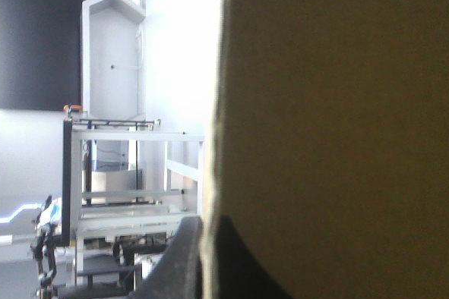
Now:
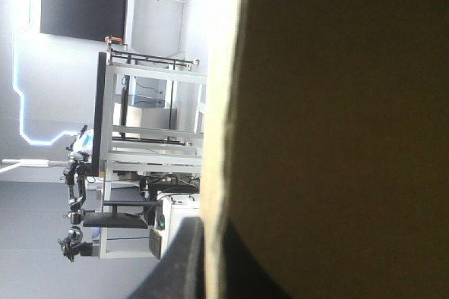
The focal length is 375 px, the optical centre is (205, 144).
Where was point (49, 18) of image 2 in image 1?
[2, 94]
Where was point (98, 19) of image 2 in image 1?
[53, 89]
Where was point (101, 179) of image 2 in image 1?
[72, 249]
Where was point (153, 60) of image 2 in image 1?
[114, 124]
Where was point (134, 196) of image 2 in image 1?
[108, 264]
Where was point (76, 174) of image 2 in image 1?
[44, 248]
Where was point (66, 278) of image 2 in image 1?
out of view
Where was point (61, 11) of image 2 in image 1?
[15, 85]
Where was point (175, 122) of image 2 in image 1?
[141, 183]
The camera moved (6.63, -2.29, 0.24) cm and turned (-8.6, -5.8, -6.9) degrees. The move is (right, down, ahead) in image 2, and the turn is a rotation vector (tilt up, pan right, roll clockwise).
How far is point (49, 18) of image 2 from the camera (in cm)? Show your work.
Match in image 1: (2, 94)
Lens distortion: small
Corrected for the turn = (2, 94) rotated by (8.6, 5.8, 6.9) degrees = (53, 17)
Parallax in x = 53 - 49 = 4 px, too small to triangulate
Estimated depth: about 515.6 cm
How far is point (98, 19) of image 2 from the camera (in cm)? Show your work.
Match in image 1: (53, 89)
Lens distortion: small
Corrected for the turn = (53, 89) rotated by (8.6, 5.8, 6.9) degrees = (102, 17)
Parallax in x = 102 - 98 = 4 px, too small to triangulate
Estimated depth: about 535.3 cm
